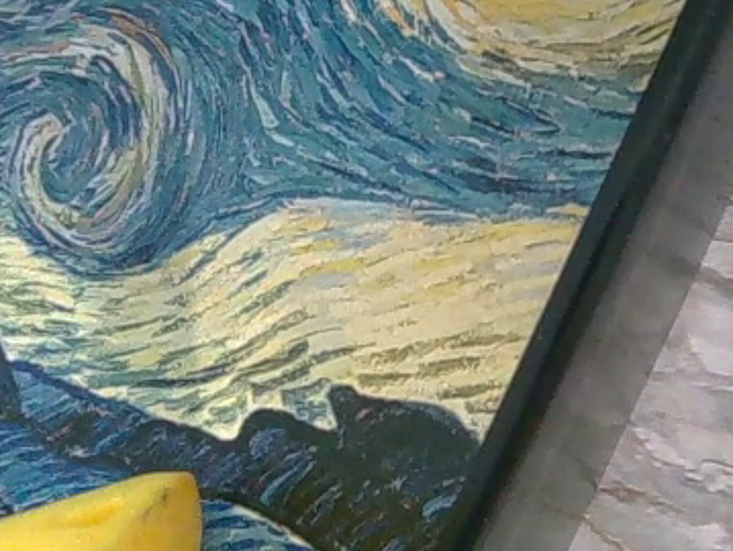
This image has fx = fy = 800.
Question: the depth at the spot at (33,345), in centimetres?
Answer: 11.8

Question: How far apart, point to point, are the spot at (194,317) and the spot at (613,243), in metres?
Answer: 0.054

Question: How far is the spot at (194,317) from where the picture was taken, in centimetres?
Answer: 10.7

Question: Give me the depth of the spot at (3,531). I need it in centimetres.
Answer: 8.5

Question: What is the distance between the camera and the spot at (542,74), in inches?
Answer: 3.5

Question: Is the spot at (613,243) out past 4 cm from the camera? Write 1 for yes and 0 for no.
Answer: 1

